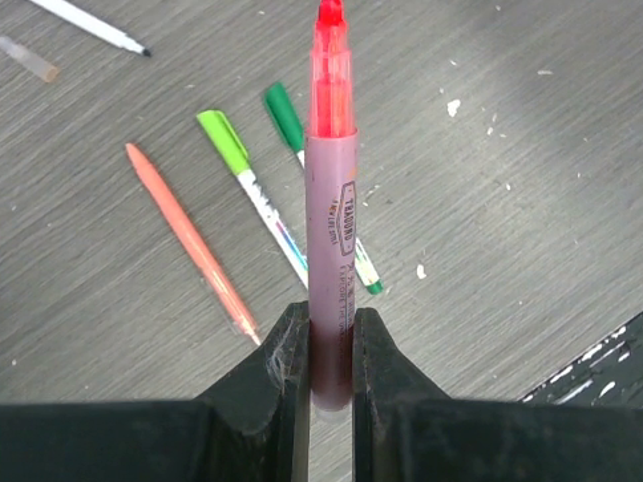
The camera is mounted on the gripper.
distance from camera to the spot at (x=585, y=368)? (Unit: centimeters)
35.3
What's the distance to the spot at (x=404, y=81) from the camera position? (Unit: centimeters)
32.5
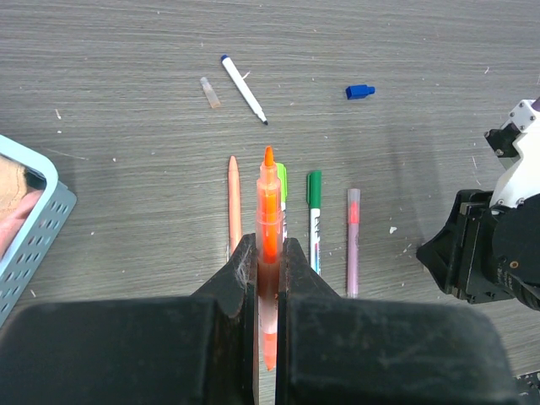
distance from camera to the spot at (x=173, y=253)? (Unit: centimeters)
32.0
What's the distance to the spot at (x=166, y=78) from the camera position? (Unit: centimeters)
34.1
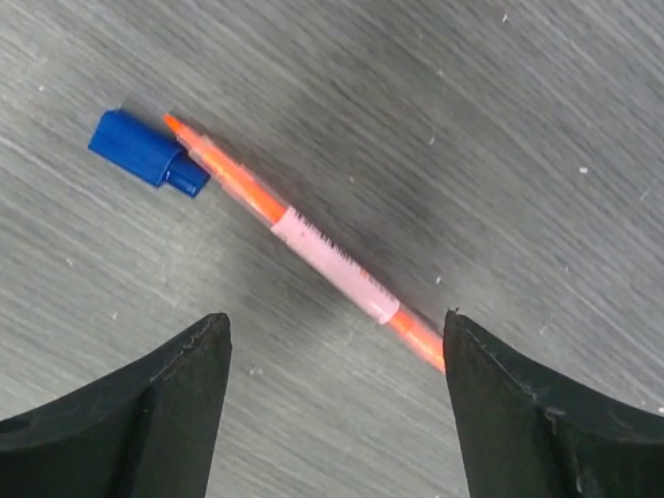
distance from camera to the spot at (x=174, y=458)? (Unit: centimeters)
10.0
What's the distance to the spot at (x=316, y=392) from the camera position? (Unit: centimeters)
19.2
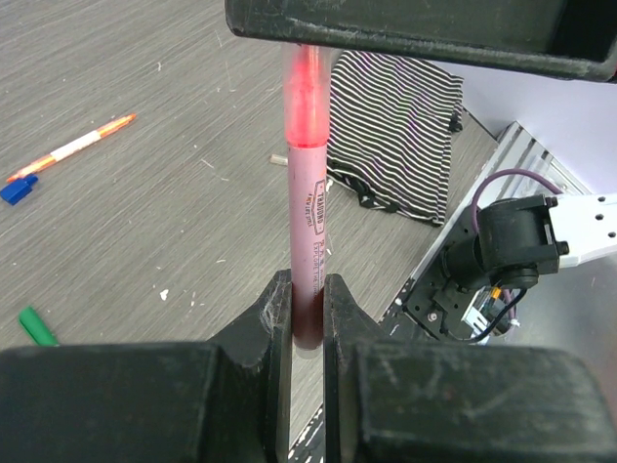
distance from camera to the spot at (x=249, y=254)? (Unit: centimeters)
41.4
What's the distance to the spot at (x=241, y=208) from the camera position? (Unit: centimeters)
42.8
